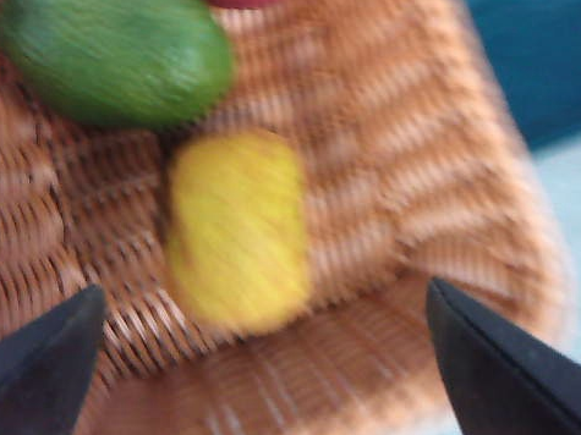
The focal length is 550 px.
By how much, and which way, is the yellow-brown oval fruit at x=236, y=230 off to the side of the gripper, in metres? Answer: left by 0.011
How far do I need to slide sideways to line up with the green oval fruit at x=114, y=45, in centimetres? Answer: left by 5.2
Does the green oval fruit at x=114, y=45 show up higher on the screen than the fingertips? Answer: yes
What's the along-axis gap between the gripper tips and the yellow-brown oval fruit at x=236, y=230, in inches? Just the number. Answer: 2.3
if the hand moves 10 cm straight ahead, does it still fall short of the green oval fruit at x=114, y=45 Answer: no
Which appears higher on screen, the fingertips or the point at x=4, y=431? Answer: the fingertips
